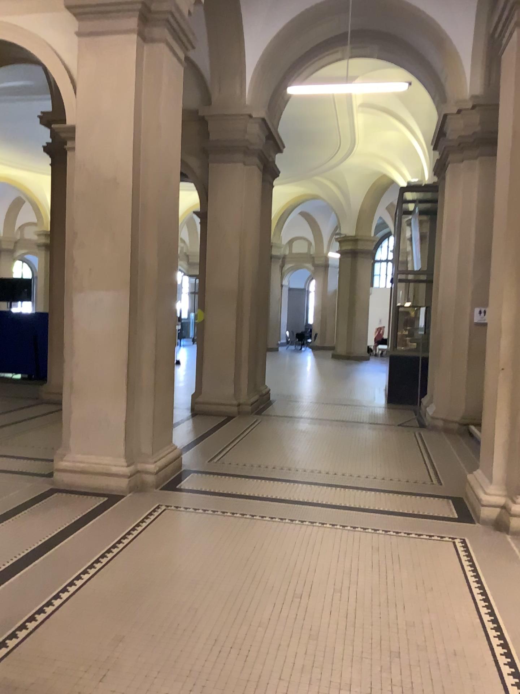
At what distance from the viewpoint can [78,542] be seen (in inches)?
151

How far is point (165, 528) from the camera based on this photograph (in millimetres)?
4152

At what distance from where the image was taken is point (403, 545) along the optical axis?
405 centimetres

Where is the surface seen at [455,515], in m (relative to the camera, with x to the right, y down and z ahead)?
(1.60, 1.43, 4.70)

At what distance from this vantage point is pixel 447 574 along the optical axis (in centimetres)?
360

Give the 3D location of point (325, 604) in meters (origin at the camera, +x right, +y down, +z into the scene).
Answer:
(0.36, 1.45, 3.16)

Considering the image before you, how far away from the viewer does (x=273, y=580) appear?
342 cm

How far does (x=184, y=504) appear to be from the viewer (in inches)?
183

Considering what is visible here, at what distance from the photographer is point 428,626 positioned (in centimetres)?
299

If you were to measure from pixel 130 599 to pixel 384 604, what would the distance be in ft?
4.59

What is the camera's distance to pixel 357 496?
16.2 ft

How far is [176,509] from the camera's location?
4535 mm

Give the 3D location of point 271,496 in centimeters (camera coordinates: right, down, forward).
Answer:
(10, 133, 489)

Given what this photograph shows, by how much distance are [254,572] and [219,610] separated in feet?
1.63
